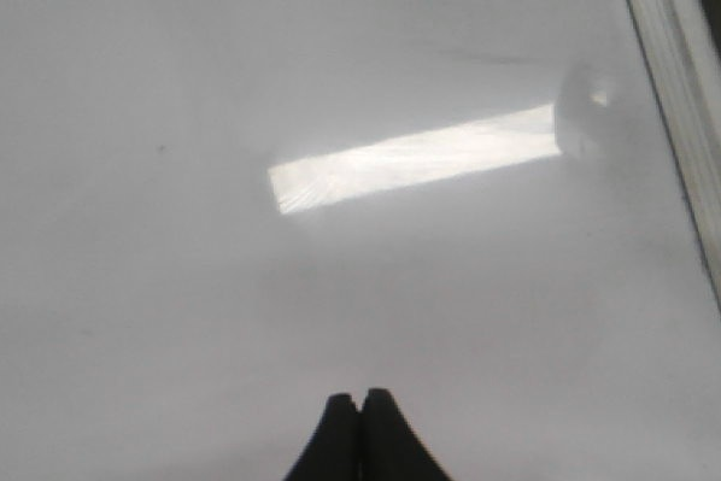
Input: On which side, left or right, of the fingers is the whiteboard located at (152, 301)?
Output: left
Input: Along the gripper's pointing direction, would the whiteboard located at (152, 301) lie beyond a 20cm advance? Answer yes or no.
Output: no
